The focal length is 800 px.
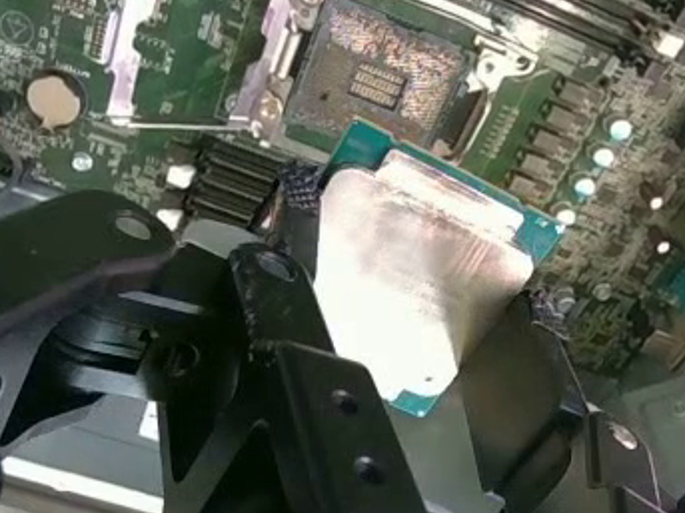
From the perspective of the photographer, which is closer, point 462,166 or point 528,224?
point 528,224

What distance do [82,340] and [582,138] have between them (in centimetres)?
25.2

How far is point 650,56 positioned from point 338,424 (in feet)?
0.816

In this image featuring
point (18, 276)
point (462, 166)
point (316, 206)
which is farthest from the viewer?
point (462, 166)

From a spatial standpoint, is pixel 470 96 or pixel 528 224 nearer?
pixel 528 224

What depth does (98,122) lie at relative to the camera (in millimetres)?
318

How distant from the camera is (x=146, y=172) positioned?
0.328 meters

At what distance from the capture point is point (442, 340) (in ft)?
0.483

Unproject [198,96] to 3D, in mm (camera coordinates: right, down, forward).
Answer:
(-55, -61, 311)

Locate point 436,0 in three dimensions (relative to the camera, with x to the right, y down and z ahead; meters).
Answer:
(0.033, -0.090, 0.288)

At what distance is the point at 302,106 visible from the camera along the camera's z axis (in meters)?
0.308

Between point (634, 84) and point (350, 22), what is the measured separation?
0.109 m

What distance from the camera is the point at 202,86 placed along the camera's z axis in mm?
309

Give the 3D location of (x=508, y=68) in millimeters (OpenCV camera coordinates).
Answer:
(62, -69, 299)

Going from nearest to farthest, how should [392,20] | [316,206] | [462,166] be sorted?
1. [316,206]
2. [392,20]
3. [462,166]

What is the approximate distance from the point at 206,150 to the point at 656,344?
20.4 centimetres

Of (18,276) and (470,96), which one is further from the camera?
(470,96)

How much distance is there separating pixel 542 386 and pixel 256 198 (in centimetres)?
22.0

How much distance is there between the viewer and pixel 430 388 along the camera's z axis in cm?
14.9

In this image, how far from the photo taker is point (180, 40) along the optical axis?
300 millimetres

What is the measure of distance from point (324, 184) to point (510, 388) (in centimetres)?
4.7

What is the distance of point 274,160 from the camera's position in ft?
1.056

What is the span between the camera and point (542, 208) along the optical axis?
1.081ft
